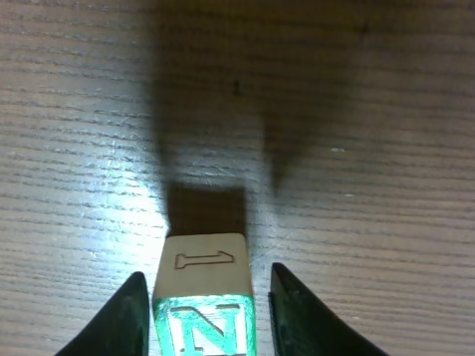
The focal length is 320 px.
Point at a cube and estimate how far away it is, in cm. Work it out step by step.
Position in the image: (204, 294)
Edge pixels: (152, 300), (252, 295)
Apparent span = √((252 − 152)² + (300 − 295)²) = 100 px
Physical span ≈ 2.8 cm
Distance from the camera = focal length × physical span ÷ apparent span = 320 × 2.8 ÷ 100 = 9.0 cm
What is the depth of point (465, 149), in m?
0.10
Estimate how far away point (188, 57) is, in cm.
9.4
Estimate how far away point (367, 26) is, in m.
0.09
